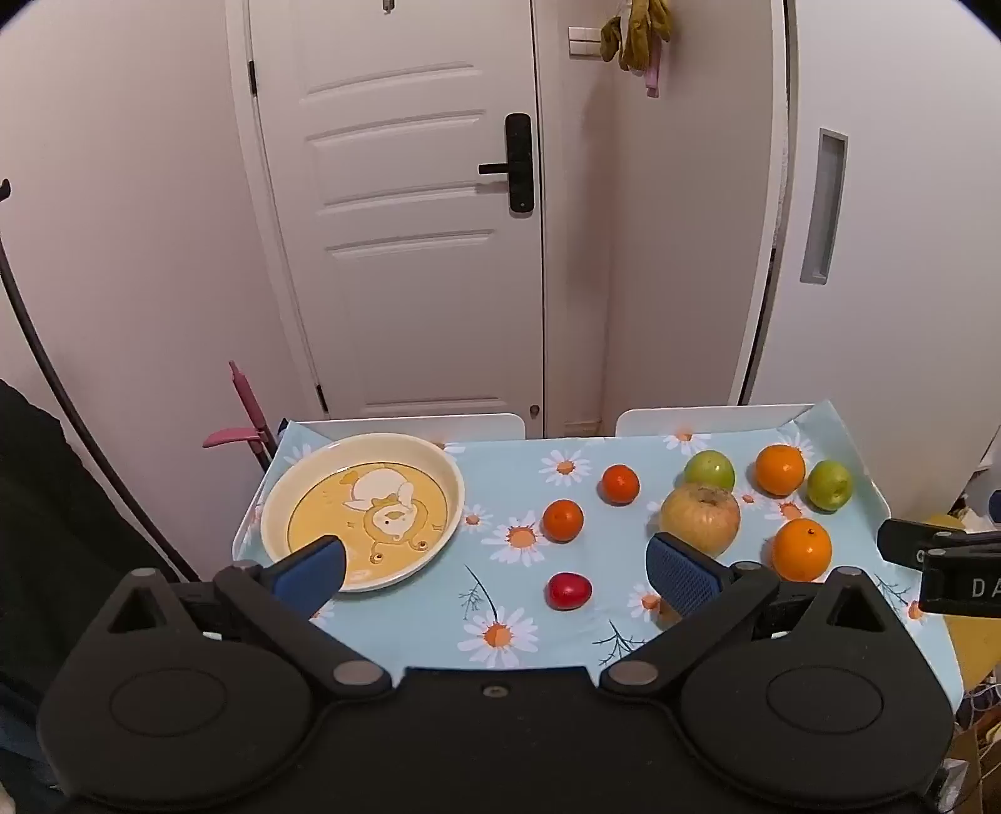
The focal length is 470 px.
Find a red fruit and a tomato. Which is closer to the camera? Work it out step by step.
Red fruit: at (568, 592), depth ≈ 35.6 cm
Tomato: at (561, 518), depth ≈ 41.1 cm
Depths: 35.6 < 41.1
Closer: red fruit
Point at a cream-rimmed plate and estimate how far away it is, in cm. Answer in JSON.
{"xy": [387, 493], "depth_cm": 47.7}
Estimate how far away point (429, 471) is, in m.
0.486
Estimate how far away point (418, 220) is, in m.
1.199
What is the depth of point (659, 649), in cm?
6.6
